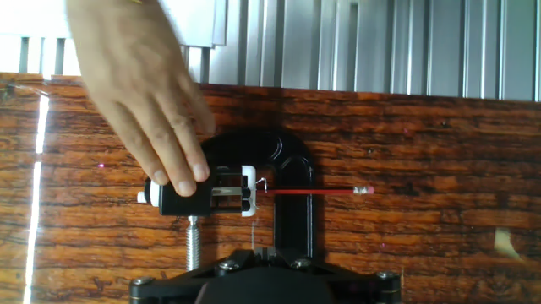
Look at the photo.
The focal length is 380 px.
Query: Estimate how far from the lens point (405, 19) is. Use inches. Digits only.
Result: 16.5
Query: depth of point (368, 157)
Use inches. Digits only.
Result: 16.2
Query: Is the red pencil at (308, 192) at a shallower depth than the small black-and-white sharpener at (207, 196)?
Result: nope
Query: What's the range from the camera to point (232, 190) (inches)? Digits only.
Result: 13.0
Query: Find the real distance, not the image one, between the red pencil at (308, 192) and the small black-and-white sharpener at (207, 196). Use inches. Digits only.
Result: 4.6
